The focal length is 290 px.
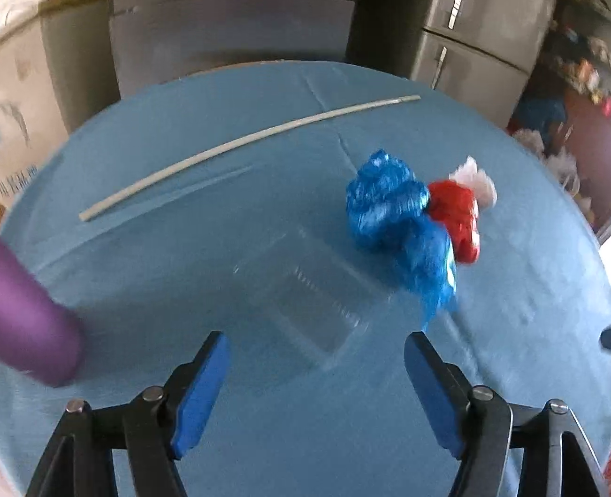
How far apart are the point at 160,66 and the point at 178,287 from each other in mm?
610

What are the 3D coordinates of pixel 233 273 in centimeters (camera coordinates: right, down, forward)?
(-5.4, 1.8, 20.8)

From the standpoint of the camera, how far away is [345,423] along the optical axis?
0.152 meters

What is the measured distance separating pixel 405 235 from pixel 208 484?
209 mm

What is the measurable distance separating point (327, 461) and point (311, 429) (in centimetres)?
2.3

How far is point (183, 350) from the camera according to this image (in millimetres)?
169

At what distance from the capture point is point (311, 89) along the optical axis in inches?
16.86

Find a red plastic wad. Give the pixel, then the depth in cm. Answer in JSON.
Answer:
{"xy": [456, 215], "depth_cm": 21.5}

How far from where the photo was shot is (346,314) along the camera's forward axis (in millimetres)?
197

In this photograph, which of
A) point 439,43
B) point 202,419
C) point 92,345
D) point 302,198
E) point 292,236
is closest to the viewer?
point 202,419

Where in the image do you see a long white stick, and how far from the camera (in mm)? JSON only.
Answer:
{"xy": [244, 142], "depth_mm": 307}

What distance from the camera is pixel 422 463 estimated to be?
13.5cm

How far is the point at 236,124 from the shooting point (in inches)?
13.25

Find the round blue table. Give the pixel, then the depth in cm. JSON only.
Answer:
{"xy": [316, 454], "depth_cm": 13.9}

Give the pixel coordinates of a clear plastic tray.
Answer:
[310,305]

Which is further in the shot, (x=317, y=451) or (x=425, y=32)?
(x=425, y=32)

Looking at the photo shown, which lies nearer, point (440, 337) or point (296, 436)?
point (296, 436)

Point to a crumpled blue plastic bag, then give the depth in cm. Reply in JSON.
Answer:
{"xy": [398, 224], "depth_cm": 19.5}

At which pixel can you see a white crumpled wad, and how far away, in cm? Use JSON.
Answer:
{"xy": [478, 180], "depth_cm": 25.6}

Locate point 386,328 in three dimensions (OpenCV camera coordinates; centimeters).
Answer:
(5.8, 5.7, 19.3)

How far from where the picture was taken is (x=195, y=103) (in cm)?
37.3

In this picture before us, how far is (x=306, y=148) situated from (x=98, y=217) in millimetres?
236

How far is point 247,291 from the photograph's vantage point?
0.201 meters
